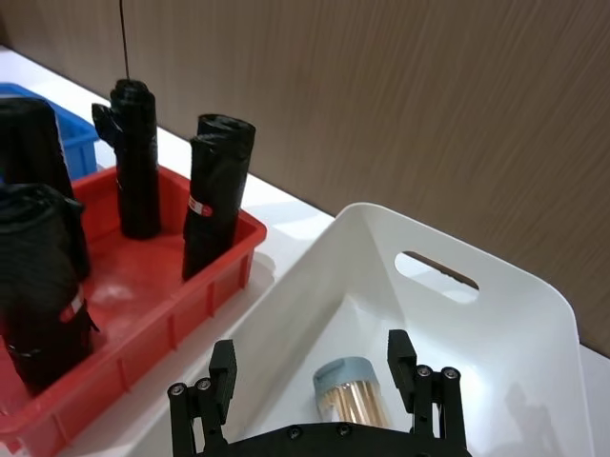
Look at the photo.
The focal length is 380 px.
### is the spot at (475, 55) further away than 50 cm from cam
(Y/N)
N

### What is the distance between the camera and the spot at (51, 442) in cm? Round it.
approximately 23 cm

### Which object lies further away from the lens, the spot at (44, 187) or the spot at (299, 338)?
the spot at (299, 338)

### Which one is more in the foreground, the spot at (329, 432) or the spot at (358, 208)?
the spot at (329, 432)

